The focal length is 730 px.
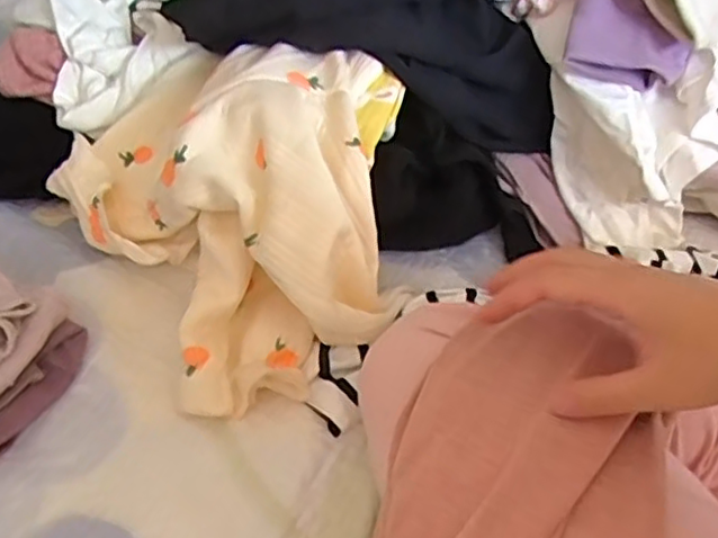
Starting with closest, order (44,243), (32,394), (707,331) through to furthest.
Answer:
1. (707,331)
2. (32,394)
3. (44,243)

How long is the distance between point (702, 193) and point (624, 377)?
1.254 ft

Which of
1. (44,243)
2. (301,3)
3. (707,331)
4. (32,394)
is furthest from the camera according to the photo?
(44,243)

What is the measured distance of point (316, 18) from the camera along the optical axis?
64.6 centimetres

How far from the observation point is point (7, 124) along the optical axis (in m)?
0.820

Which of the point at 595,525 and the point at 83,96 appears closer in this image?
the point at 595,525

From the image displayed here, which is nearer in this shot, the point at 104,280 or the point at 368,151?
the point at 368,151

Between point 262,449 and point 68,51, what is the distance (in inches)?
20.01

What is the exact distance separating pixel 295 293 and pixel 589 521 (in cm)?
26.9

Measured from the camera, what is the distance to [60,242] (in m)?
0.731

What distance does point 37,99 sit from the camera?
794 millimetres

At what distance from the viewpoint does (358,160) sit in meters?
0.581

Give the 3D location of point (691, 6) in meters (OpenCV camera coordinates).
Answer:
(0.268, -0.211, 0.588)

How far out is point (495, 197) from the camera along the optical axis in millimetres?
694

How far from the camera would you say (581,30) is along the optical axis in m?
0.619

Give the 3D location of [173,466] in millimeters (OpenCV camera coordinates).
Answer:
(-139, 148, 547)

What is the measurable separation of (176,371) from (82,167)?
230mm

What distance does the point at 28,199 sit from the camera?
0.788 m

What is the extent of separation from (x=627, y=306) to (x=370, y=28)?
373mm

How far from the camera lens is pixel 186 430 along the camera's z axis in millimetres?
566

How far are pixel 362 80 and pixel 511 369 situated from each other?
323 mm

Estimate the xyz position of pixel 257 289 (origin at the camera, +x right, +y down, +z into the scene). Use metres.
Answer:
(-0.086, 0.018, 0.620)

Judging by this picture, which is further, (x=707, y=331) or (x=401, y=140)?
(x=401, y=140)
